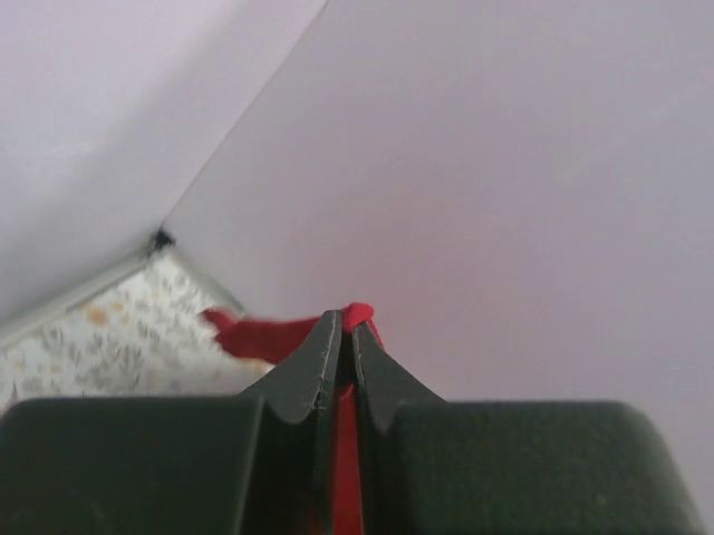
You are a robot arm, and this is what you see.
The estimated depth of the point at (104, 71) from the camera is 368 millimetres.
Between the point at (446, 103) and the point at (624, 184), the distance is 257 millimetres.
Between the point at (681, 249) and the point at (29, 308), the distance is 909 millimetres.
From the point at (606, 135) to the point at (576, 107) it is 53 millimetres.
